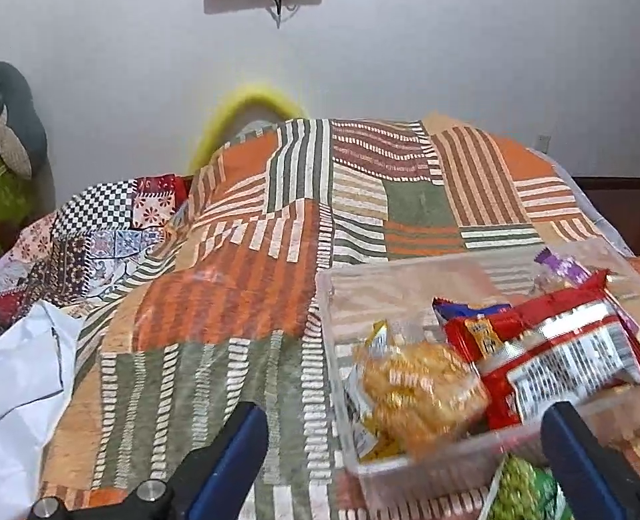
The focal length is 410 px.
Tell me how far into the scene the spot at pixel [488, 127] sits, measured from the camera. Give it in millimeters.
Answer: roughly 1618 millimeters
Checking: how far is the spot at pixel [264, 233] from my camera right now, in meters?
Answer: roughly 0.516 meters
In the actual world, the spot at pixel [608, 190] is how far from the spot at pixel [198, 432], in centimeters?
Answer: roughly 236.8 centimeters
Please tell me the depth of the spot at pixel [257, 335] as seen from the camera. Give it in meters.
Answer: roughly 0.330 meters
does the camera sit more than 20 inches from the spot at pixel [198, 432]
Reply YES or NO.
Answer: NO
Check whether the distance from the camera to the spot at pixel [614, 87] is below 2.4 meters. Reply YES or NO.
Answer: YES
